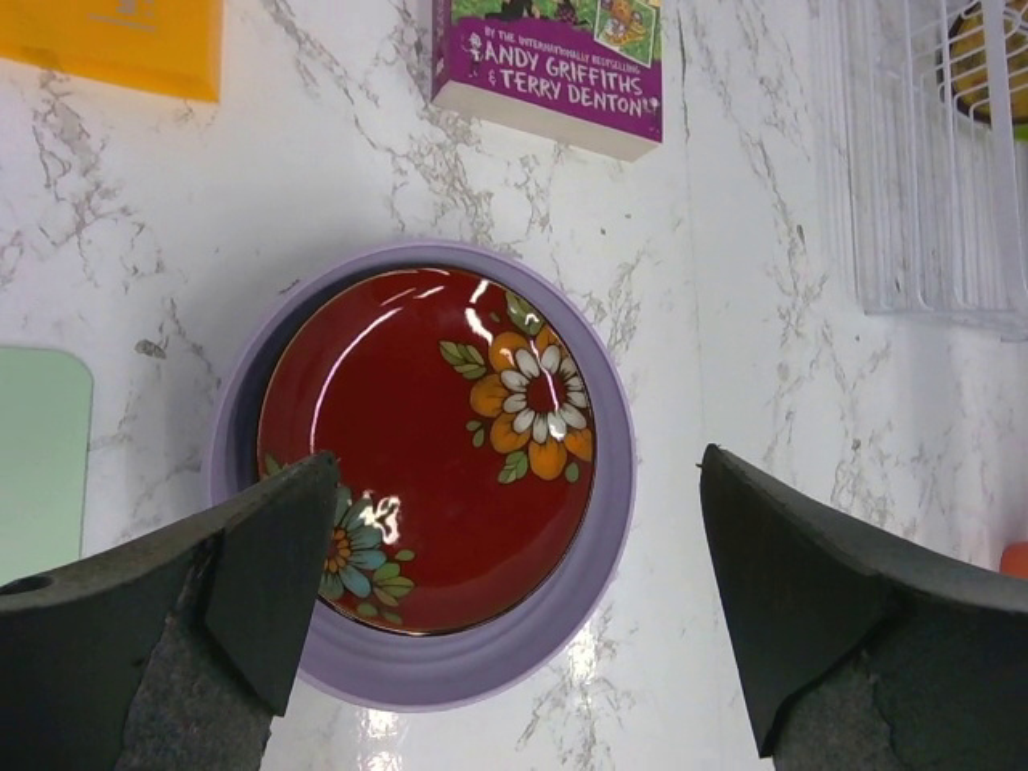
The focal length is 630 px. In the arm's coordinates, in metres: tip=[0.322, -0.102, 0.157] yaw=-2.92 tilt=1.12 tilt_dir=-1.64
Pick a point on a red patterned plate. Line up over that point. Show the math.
Red patterned plate: at (437, 384)
Spot straight below the gripper: (360, 476)
Offset right in the image: about 0.033 m
Offset up in the image: about 0.042 m
Image right, in the arm's axes = (cos(yaw), sin(yaw)) = (cos(-2.92), sin(-2.92)) = (-0.976, -0.220)
Image up, in the arm's axes = (-sin(yaw), cos(yaw)) = (0.220, -0.976)
Move = offset right * image right + offset up * image up = 0.033 * (-0.976, -0.220) + 0.042 * (0.220, -0.976) = (-0.023, -0.048) m
Goal = tip + move = (0.322, -0.102) + (-0.023, -0.048) = (0.299, -0.150) m
Length of the move = sqrt((-0.023)^2 + (-0.048)^2) = 0.053 m
Lined up to begin with (within 0.02 m)? 0.053 >= 0.02, so no
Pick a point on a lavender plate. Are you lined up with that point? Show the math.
Lavender plate: at (373, 667)
Spot straight below the gripper: (360, 476)
Offset right in the image: about 0.008 m
Offset up in the image: about -0.078 m
Image right, in the arm's axes = (cos(yaw), sin(yaw)) = (cos(-2.92), sin(-2.92)) = (-0.976, -0.220)
Image up, in the arm's axes = (-sin(yaw), cos(yaw)) = (0.220, -0.976)
Move = offset right * image right + offset up * image up = 0.008 * (-0.976, -0.220) + (-0.078) * (0.220, -0.976) = (-0.025, 0.074) m
Goal = tip + move = (0.322, -0.102) + (-0.025, 0.074) = (0.297, -0.028) m
Length of the move = sqrt((-0.025)^2 + 0.074^2) = 0.078 m
Lined up (within 0.02 m)? 0.078 >= 0.02, so no
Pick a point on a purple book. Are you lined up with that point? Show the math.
Purple book: at (566, 71)
Spot straight below the gripper: (360, 476)
Offset right in the image: about 0.092 m
Offset up in the image: about 0.207 m
Image right, in the arm's axes = (cos(yaw), sin(yaw)) = (cos(-2.92), sin(-2.92)) = (-0.976, -0.220)
Image up, in the arm's axes = (-sin(yaw), cos(yaw)) = (0.220, -0.976)
Move = offset right * image right + offset up * image up = 0.092 * (-0.976, -0.220) + 0.207 * (0.220, -0.976) = (-0.044, -0.222) m
Goal = tip + move = (0.322, -0.102) + (-0.044, -0.222) = (0.278, -0.324) m
Length of the move = sqrt((-0.044)^2 + (-0.222)^2) = 0.226 m
Lined up (within 0.02 m)? 0.226 >= 0.02, so no
